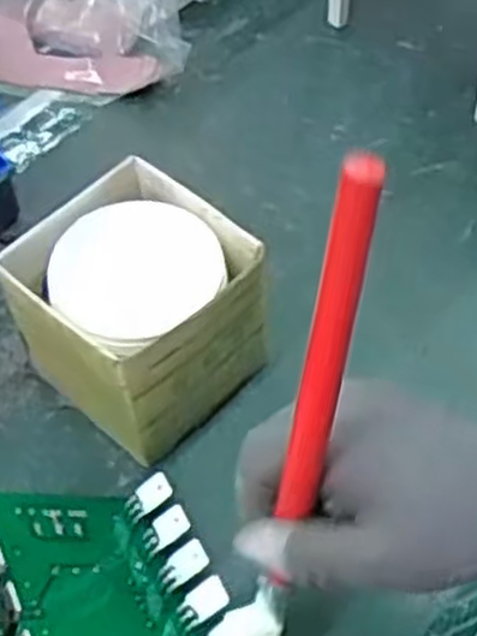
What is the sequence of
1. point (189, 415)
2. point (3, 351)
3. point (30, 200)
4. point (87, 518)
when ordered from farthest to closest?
1. point (30, 200)
2. point (3, 351)
3. point (189, 415)
4. point (87, 518)

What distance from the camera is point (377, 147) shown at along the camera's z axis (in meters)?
0.696

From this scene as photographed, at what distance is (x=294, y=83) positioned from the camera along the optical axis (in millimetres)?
735

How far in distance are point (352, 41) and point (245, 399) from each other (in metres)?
0.356

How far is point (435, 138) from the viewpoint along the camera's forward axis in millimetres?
697

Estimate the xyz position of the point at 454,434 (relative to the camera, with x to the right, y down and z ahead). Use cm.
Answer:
(8.5, 4.6, 36.8)

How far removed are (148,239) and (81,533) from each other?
0.539 feet

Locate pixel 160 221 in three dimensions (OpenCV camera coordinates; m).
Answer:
(-0.044, -0.054, 0.520)

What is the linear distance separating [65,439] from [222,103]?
0.310 metres

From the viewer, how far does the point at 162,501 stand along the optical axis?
19.79 inches

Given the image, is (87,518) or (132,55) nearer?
(87,518)

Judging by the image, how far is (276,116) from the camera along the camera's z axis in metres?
0.711

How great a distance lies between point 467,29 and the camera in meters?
0.786

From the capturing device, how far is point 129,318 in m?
0.493

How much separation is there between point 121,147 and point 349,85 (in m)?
0.188

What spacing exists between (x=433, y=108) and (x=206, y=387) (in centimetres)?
31.9

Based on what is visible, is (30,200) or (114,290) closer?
(114,290)

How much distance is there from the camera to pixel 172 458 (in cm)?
53.7

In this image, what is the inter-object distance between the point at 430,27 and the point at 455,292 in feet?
0.943

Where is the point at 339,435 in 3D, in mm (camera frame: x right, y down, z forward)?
(38, 44, 349)

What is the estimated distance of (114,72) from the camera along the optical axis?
0.737 metres

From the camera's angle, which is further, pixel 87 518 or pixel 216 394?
pixel 216 394

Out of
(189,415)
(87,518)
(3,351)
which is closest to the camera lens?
(87,518)
